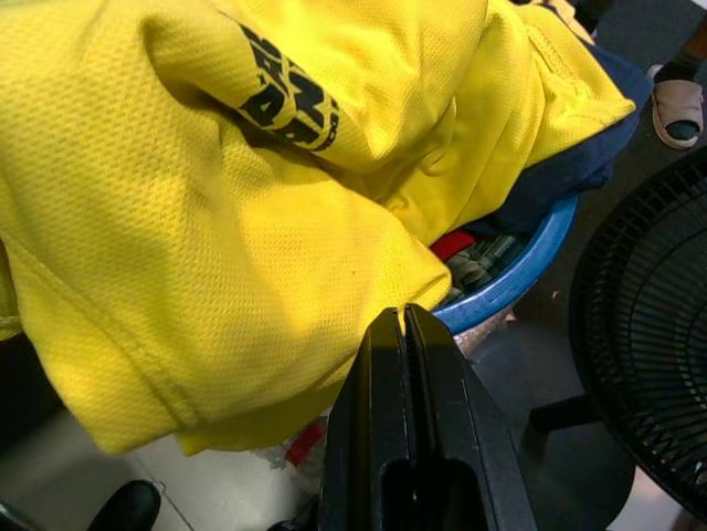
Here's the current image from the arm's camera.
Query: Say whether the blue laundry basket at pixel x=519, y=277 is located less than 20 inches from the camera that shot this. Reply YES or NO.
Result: YES
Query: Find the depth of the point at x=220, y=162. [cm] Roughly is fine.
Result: Roughly 11 centimeters.
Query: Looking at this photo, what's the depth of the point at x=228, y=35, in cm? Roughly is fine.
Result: Roughly 10 centimeters.
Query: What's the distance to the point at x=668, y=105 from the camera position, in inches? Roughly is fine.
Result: Roughly 37 inches.
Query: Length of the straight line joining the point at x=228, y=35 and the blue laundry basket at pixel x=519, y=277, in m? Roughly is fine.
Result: Best guess: 0.17 meters.
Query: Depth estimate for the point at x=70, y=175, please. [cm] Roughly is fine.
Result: It's 8 centimeters away.
